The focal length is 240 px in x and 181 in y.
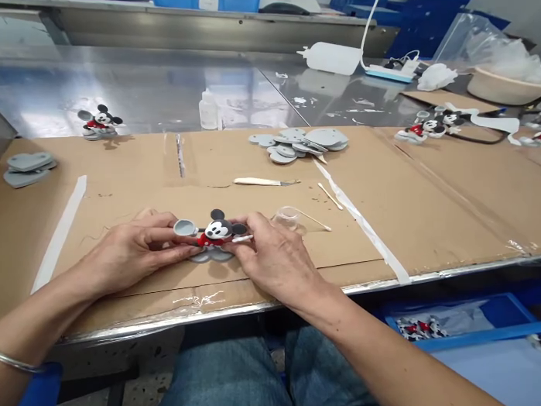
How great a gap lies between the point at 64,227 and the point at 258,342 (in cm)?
38.6

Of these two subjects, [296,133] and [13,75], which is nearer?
[296,133]

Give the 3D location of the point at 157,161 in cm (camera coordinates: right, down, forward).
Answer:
(-19.1, -9.3, 39.4)

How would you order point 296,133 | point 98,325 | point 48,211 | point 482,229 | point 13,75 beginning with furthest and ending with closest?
point 13,75
point 296,133
point 482,229
point 48,211
point 98,325

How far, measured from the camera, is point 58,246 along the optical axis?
0.25 m

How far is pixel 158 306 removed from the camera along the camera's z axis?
0.22 meters

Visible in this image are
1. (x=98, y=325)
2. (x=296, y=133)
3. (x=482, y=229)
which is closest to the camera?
(x=98, y=325)

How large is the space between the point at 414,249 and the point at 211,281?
260 millimetres

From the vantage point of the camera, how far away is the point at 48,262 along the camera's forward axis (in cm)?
23.8

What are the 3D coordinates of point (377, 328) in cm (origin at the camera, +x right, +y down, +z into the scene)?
(8.7, 13.7, 20.2)

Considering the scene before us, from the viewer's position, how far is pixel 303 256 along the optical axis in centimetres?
22.1

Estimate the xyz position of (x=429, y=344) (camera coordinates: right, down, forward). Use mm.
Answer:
(332, 396, 525)

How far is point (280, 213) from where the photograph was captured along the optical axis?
0.963 feet

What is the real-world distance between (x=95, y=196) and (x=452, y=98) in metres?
0.97

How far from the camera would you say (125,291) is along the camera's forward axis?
22.8 centimetres

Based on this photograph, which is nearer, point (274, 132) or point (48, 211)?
point (48, 211)

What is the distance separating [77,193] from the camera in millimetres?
315

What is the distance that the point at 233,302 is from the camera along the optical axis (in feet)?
0.79

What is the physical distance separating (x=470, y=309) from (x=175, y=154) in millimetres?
1001

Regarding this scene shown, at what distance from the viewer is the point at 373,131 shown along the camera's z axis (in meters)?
0.57

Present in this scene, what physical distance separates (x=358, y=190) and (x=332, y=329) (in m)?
0.27

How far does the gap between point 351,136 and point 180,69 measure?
3.345ft
